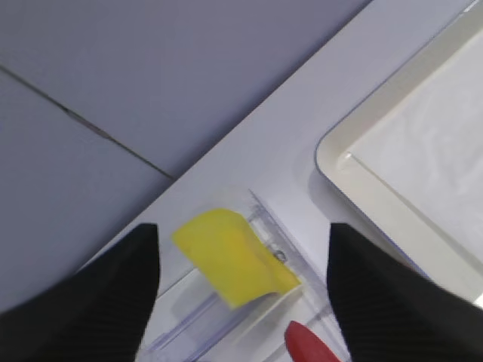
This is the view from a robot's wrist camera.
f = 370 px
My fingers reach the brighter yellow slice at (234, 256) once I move 0.2 in left, 3.3 in down and 4.5 in forward.
